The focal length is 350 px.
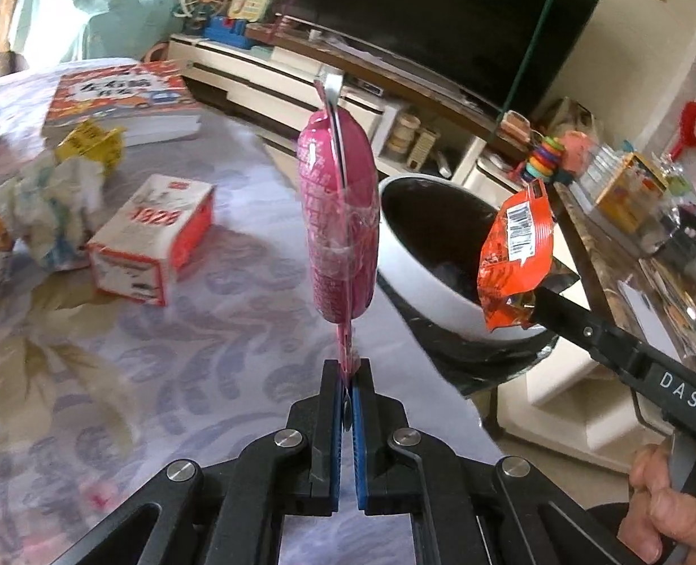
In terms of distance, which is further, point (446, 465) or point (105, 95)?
point (105, 95)

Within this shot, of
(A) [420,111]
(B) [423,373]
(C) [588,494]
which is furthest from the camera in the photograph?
(A) [420,111]

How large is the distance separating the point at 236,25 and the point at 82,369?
161.5 cm

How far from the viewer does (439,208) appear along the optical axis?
1.178 feet

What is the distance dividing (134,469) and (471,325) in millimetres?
212

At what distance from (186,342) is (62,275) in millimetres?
89

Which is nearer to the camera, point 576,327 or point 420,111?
point 576,327

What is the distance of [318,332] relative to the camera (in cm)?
19.3

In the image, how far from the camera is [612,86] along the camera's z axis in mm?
1019

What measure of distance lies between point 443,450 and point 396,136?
1.329 m

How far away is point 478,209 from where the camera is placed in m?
0.360

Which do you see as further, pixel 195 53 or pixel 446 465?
pixel 195 53

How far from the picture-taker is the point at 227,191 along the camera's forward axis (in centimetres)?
25.0

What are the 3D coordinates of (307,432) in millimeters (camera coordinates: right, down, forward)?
(-11, 39, 85)

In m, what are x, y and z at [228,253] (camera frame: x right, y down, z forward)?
(-0.074, -0.018, 0.207)

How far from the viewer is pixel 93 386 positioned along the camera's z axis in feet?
0.407

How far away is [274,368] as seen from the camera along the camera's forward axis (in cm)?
16.9

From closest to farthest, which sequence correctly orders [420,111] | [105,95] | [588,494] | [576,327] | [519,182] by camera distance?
[576,327], [105,95], [588,494], [519,182], [420,111]

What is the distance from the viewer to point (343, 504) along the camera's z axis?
134mm

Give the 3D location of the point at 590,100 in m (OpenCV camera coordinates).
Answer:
(1.067, -0.801, 1.101)

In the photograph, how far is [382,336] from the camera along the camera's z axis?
8.09 inches

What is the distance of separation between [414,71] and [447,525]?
1.452m

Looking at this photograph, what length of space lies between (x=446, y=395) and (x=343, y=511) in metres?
0.095
